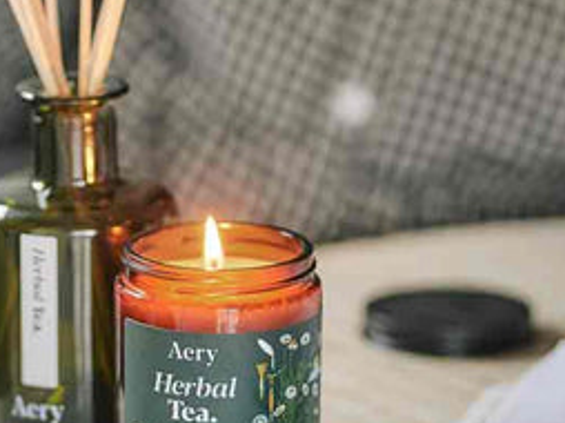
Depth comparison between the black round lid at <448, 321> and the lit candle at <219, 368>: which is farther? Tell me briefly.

Probably the black round lid.

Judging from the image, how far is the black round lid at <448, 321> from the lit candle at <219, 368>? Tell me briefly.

Roughly 21 centimetres in a straight line.

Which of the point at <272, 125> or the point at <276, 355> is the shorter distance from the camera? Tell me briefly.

Should be the point at <276, 355>.

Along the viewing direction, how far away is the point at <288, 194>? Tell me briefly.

Looks like 147 centimetres.

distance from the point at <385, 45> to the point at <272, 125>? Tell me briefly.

Roughly 8 centimetres in a straight line.

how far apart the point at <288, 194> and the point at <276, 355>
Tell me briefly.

Close to 62 centimetres.

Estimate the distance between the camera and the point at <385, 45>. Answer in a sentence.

Its depth is about 146 centimetres.

